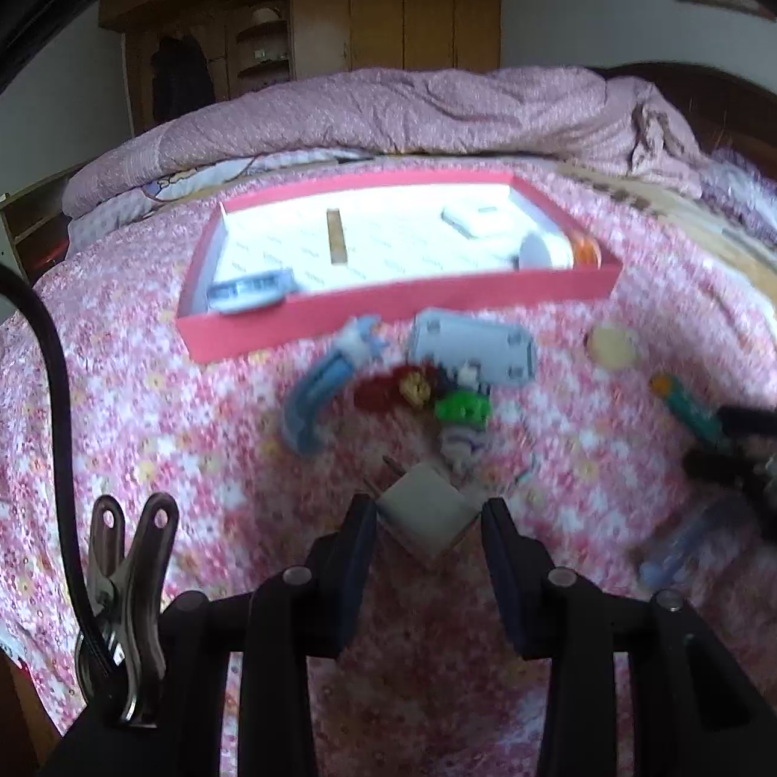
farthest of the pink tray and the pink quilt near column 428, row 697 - the pink tray
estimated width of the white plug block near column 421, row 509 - 3.0 cm
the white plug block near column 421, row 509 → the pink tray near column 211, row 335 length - 13.9 cm
